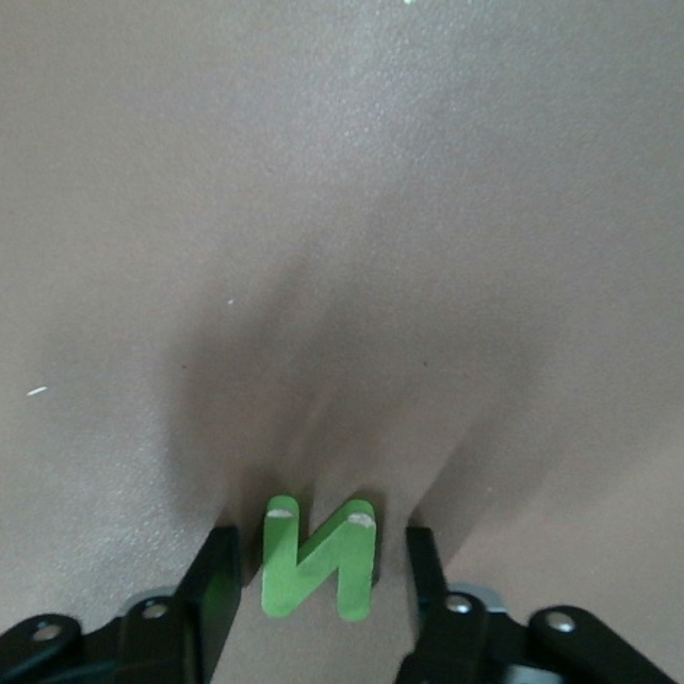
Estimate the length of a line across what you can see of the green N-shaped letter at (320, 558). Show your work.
Actual size: about 3.0 cm
Edges: (263, 556), (375, 560)
Size in the image = sqrt((375 - 263)^2 + (560 - 556)^2) = 112 px
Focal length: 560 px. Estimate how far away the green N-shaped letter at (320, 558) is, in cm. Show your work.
Distance = focal length * actual size / size in the image = 560 * 3.0 / 112 = 15.0 cm
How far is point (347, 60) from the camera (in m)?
0.13
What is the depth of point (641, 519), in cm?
15.7
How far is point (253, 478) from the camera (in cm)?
15.1
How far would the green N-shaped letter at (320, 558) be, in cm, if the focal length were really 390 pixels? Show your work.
Distance = focal length * actual size / size in the image = 390 * 3.0 / 112 = 10.4 cm
